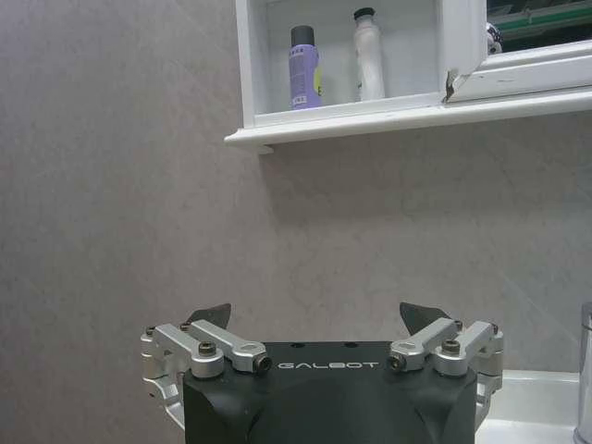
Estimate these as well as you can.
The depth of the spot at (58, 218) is 732 millimeters.
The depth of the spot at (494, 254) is 536 millimeters.
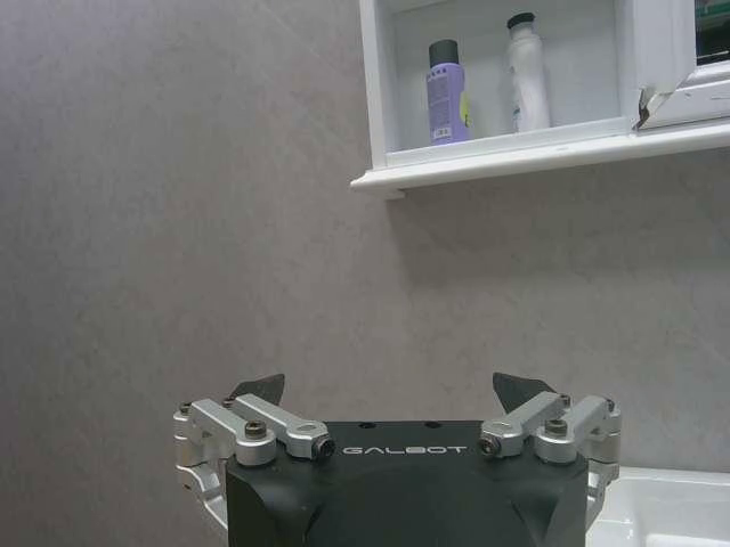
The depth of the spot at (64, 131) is 793 millimeters.
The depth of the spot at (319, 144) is 639 millimeters.
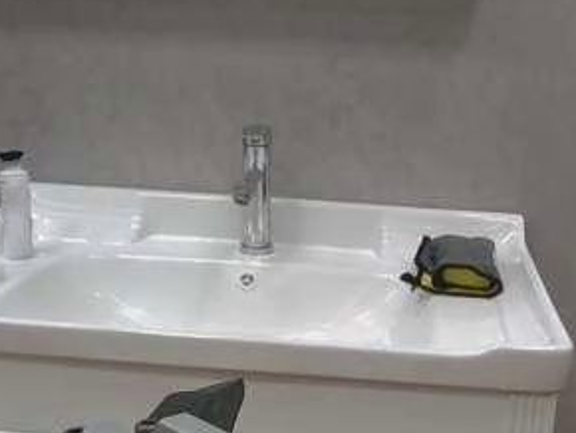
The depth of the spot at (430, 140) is 1149 millimeters.
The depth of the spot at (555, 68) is 1092 millimeters.
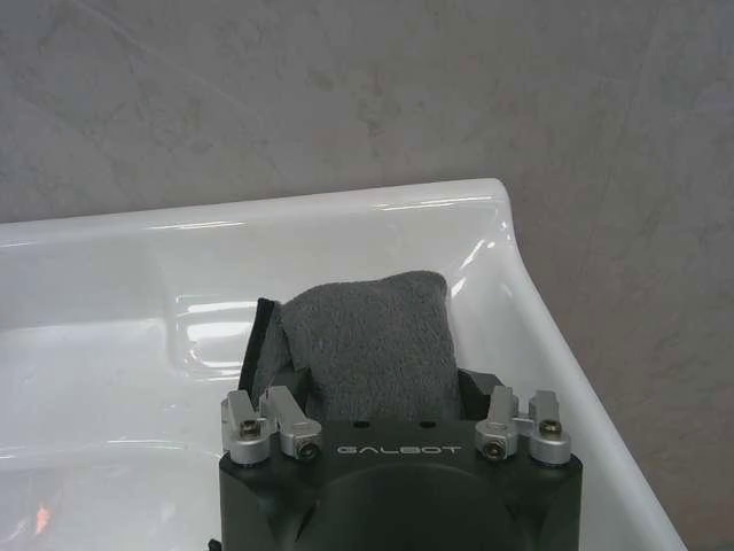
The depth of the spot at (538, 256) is 314 millimeters.
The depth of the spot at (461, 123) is 248 millimeters.
